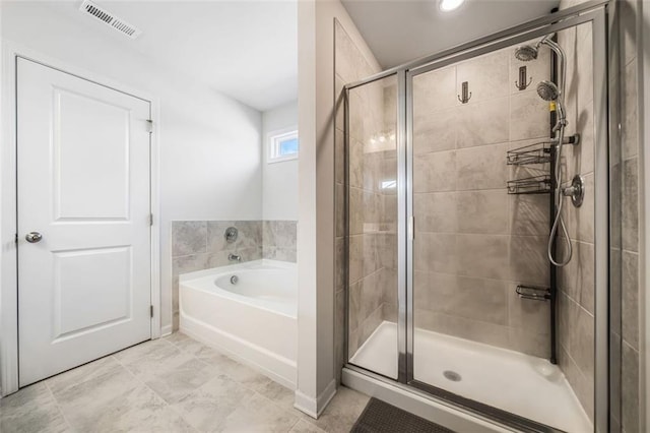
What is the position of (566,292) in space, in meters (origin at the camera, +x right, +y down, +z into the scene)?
(1.44, 0.45, 1.44)

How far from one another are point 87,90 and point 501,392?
335 centimetres

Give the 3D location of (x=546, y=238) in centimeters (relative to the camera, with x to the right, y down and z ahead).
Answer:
(149, 15, 162)

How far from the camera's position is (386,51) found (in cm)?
198

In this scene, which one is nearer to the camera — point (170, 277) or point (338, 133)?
point (338, 133)

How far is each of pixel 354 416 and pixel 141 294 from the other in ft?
6.29

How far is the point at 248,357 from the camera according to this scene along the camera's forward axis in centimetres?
172

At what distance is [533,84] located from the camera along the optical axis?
1.63 metres

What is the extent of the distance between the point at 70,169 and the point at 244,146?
156cm

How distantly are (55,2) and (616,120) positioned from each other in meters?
3.10

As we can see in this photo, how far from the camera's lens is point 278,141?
121 inches

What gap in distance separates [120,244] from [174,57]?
5.41 ft

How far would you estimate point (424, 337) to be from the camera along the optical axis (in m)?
1.90

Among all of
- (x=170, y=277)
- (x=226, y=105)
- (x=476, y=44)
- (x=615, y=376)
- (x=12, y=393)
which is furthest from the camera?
(x=226, y=105)

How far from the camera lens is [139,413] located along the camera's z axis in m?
1.29

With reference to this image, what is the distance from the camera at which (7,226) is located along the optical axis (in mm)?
1449

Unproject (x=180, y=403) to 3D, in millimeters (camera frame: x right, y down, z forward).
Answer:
(-815, 1049, 1363)

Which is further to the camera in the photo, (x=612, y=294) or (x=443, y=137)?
(x=443, y=137)

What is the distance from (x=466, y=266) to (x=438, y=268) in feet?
0.67

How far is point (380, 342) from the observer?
5.81 ft

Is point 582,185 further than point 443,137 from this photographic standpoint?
No

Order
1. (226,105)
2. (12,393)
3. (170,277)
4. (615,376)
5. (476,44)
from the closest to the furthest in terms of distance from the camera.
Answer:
(615,376) → (476,44) → (12,393) → (170,277) → (226,105)

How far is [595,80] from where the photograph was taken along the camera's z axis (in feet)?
3.34
